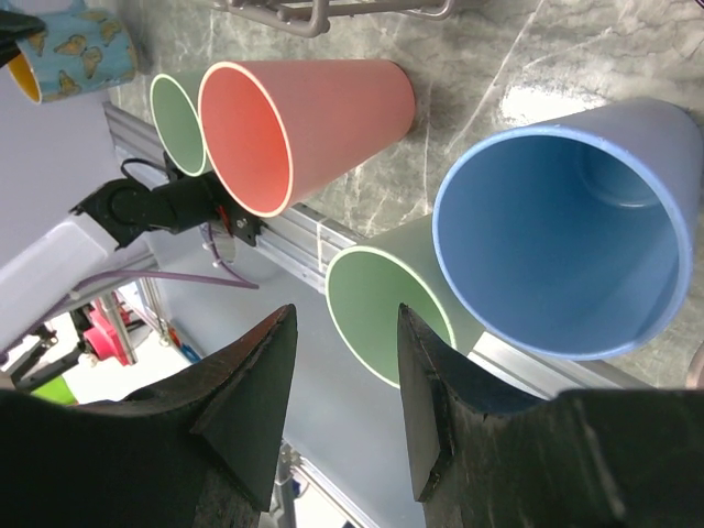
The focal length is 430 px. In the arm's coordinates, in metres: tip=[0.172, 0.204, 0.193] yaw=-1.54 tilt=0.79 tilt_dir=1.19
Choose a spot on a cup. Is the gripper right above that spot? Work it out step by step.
Cup: pixel (565, 217)
Spot straight below the gripper: (435, 253)
Error right in the image ≈ 0.022 m
Error up in the image ≈ -0.010 m, after correcting for the viewing angle (in raw pixels, the point is above the landing spot)
Image right, in the arm's axes = (cos(yaw), sin(yaw)) = (cos(-1.54), sin(-1.54)) = (0.031, -1.000)
Image up, in the arm's axes = (-sin(yaw), cos(yaw)) = (1.000, 0.031)
Move = error right * image right + error up * image up = 0.022 * (0.031, -1.000) + (-0.010) * (1.000, 0.031) = (-0.009, -0.022) m
New position = tip + move = (0.172, 0.204) + (-0.009, -0.022) = (0.163, 0.182) m
Length of the move = sqrt((-0.009)^2 + (-0.022)^2) = 0.024 m
Lined up (within 0.02 m)? 0.024 >= 0.02, so no
